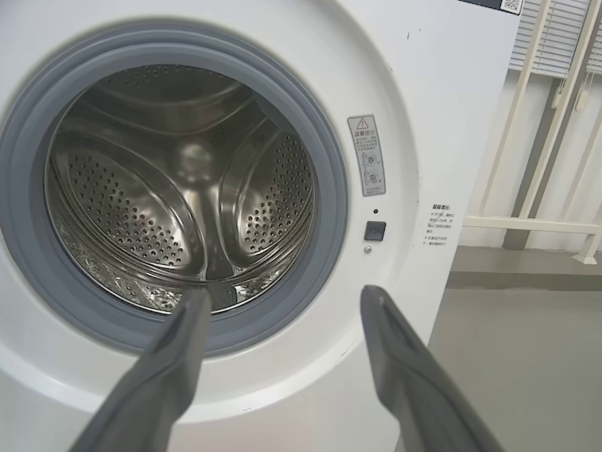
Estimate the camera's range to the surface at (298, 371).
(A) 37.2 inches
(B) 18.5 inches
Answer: B
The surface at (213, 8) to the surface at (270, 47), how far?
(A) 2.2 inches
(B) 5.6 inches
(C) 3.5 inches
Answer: A
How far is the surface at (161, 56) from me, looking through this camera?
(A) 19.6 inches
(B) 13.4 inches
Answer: B
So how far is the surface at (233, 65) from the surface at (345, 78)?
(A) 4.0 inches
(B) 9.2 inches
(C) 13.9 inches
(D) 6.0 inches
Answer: A
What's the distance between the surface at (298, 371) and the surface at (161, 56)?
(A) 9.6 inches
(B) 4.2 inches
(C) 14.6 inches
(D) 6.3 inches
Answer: C
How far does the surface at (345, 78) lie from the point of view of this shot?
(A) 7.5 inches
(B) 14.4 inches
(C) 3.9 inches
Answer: B
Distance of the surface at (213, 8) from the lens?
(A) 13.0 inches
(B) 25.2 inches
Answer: A
